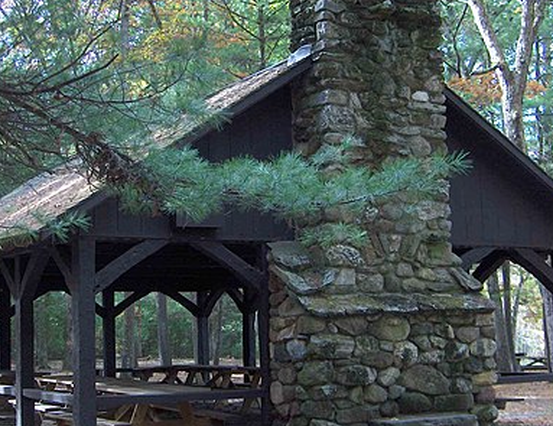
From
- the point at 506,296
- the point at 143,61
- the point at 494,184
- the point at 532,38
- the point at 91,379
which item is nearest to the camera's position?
the point at 143,61

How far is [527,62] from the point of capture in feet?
48.6

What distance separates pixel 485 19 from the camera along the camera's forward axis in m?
14.5

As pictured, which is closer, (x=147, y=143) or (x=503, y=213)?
(x=147, y=143)

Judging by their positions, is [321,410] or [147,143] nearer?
[147,143]

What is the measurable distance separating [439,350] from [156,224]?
3.25 meters

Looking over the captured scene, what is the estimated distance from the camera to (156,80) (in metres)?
5.90

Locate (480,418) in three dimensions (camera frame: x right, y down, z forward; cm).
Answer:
(216, 218, 1039)

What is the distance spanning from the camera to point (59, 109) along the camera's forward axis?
5.60 meters

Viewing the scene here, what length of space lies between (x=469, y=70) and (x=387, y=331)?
15.0 m

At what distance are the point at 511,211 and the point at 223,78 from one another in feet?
21.4

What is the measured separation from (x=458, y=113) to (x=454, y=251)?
72.4 inches

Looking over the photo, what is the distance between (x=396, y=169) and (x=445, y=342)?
360 cm

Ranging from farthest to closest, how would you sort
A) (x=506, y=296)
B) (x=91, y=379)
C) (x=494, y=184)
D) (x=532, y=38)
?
(x=506, y=296) → (x=532, y=38) → (x=494, y=184) → (x=91, y=379)

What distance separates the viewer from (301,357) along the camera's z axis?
9521 mm

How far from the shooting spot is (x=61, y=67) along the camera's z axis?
5.53m

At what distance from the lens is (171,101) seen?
589 centimetres

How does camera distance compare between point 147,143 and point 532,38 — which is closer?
point 147,143

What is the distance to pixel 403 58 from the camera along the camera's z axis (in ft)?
34.7

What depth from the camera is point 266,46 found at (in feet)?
70.4

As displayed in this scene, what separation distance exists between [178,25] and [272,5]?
7881 millimetres

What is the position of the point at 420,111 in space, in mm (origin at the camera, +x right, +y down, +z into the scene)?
(1572, -1101, 10636)

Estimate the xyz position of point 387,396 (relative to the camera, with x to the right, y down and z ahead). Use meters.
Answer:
(1.11, 1.83, 9.76)
